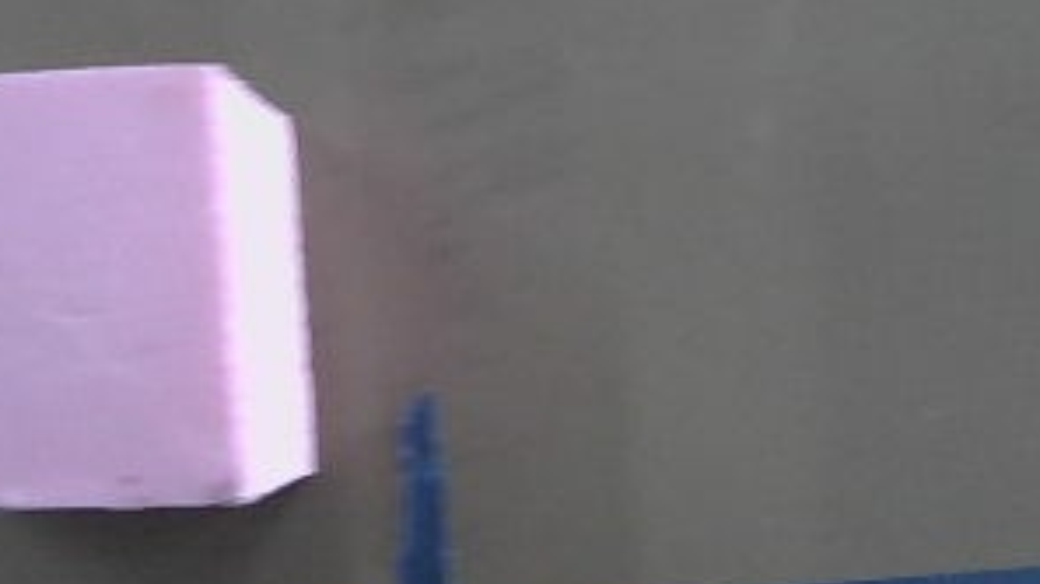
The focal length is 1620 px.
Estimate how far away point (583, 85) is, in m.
0.274
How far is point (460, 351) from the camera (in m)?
0.271
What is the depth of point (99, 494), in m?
0.214
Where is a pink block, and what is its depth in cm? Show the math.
Pixel: (40, 267)
Edge pixels: (36, 74), (52, 504)
Span in pixels = √((52 - 36)² + (504 - 74)²) = 430 px
Actual span ≈ 5.8 cm
Depth = focal length · actual span / span in pixels = 1620 · 5.8 / 430 = 21.9 cm
